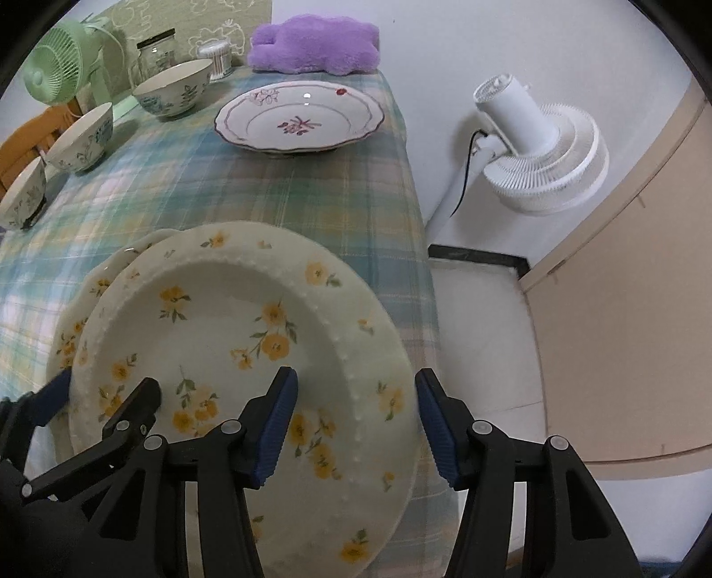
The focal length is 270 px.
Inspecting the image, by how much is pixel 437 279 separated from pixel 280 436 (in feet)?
3.461

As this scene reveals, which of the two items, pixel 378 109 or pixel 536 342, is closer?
pixel 378 109

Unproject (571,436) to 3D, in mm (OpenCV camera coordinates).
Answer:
(852, 518, 723)

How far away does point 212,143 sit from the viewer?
23.9 centimetres

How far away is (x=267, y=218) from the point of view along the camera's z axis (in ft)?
0.659

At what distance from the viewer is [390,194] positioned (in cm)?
22.7

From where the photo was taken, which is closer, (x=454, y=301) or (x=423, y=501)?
(x=423, y=501)

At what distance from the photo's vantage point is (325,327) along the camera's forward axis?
116 millimetres

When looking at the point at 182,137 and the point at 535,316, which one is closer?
the point at 182,137

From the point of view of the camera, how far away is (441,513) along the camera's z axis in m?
0.129

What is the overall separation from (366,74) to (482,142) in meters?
0.249

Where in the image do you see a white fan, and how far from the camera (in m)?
(538, 152), 0.353 m

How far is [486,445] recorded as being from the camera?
6.7 centimetres

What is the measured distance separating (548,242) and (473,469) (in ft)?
3.883

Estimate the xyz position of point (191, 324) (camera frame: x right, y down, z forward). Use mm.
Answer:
(-91, 11, 135)

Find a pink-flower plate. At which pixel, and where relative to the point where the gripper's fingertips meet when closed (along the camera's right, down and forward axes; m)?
(298, 119), offset (-0.065, -0.248, 0.129)

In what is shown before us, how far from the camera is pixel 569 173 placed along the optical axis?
300 millimetres

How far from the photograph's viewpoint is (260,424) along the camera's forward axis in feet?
0.257

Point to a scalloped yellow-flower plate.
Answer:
[101,285]

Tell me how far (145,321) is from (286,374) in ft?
0.322
